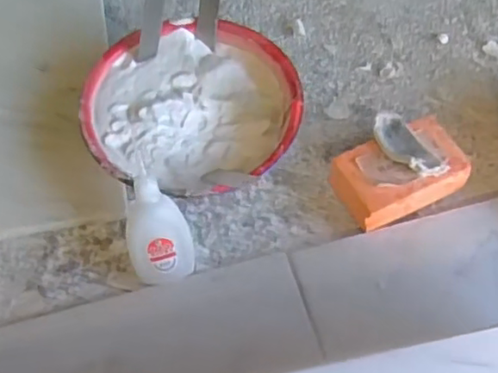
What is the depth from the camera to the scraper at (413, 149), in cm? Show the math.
Edges: (376, 114), (436, 174)
Physical size across the view ≈ 6.4 cm
Size in the image = sqrt((436 - 376)^2 + (174 - 114)^2) = 85 px
Focal length ≈ 630 px
Distance from the camera = focal length * physical size / size in the image = 630 * 6.4 / 85 = 47.4 cm
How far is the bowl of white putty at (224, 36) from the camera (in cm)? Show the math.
Edges: (80, 107), (304, 107)
Physical size across the view ≈ 17.7 cm
Size in the image = 304 - 80 = 224 px
Distance from the camera = focal length * physical size / size in the image = 630 * 17.7 / 224 = 49.8 cm
